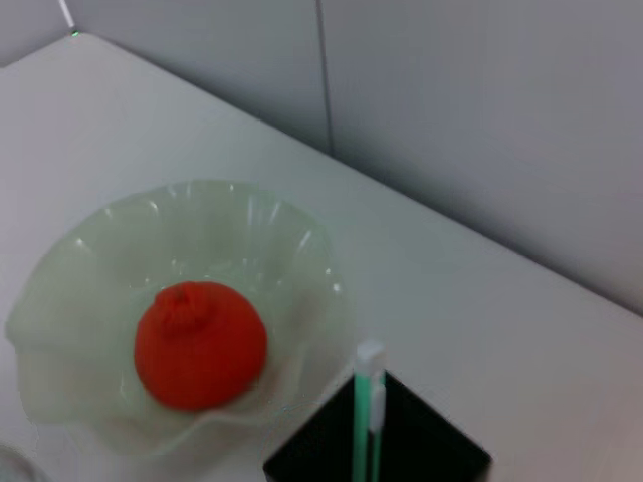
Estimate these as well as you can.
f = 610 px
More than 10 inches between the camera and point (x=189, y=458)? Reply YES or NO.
YES

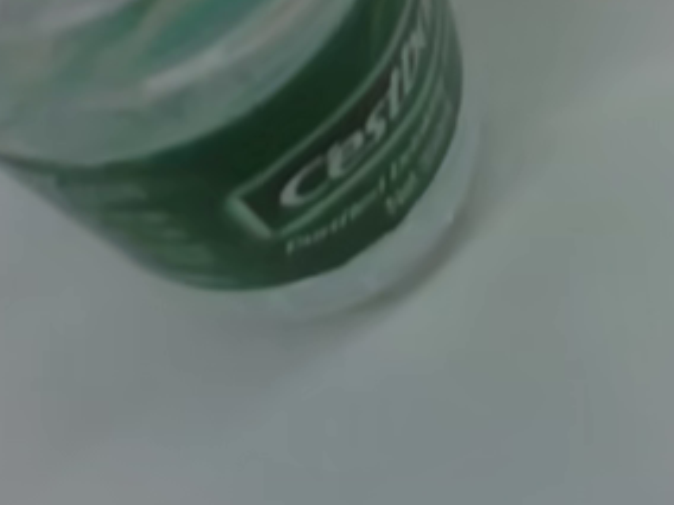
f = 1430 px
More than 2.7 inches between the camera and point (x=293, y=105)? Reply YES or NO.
YES

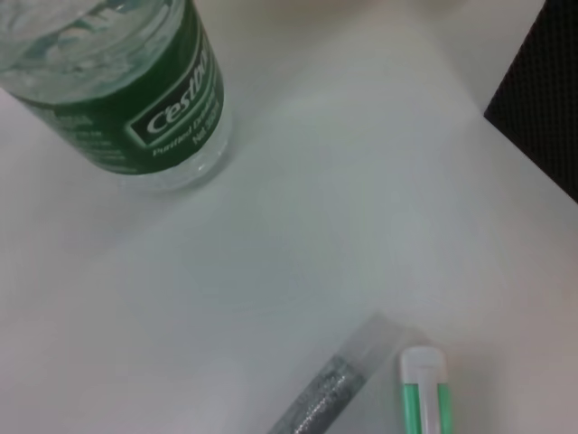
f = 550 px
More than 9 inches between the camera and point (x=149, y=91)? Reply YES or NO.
NO

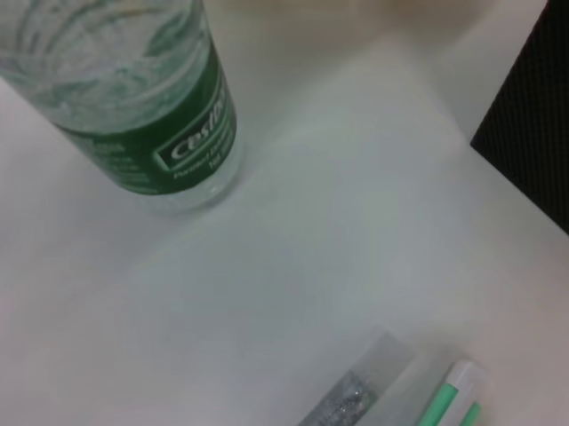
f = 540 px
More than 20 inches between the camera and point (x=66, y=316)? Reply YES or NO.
NO

